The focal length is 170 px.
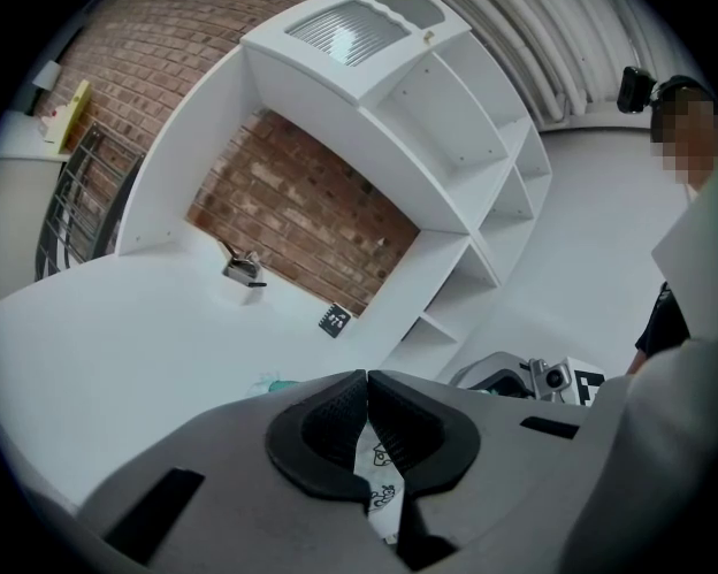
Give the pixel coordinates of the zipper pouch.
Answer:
(379, 483)

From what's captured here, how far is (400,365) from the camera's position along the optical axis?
2.354 feet

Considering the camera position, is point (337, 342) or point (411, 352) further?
point (411, 352)

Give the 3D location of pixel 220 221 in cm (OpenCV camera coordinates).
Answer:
(-46.8, -21.9, 47.8)

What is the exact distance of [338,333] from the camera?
58.6 cm

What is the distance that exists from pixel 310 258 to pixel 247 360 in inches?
16.31

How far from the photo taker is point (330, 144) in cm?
41.7

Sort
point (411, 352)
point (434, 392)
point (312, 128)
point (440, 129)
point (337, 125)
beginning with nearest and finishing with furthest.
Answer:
point (434, 392)
point (337, 125)
point (312, 128)
point (440, 129)
point (411, 352)

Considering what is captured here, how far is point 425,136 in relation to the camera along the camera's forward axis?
500 millimetres

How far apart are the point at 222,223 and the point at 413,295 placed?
0.661 meters

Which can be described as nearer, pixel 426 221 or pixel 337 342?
pixel 426 221

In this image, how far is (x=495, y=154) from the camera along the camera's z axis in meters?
0.393

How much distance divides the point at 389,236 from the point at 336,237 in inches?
8.45

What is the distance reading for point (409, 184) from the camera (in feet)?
1.300

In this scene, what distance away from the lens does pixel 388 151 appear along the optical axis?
0.317m

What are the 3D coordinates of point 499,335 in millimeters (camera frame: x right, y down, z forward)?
(610, 213, 618)

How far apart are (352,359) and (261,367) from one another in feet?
1.013

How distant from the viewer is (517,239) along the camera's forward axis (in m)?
0.531
